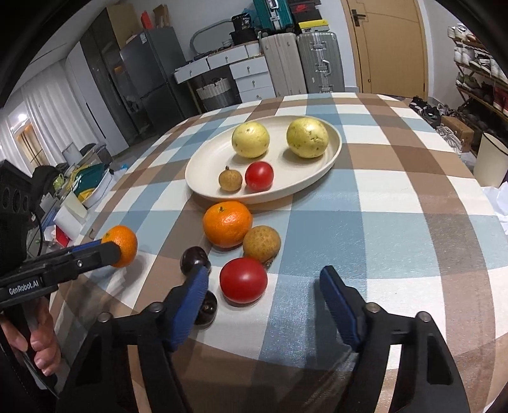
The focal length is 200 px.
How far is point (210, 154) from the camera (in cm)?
27.4
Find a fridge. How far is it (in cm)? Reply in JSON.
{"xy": [164, 96], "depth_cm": 177.8}
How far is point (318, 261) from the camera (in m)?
0.139
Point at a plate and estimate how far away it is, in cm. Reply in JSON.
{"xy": [295, 172], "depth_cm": 21.1}
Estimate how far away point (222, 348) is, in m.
0.111
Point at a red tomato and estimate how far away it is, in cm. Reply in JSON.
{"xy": [242, 278], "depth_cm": 11.6}
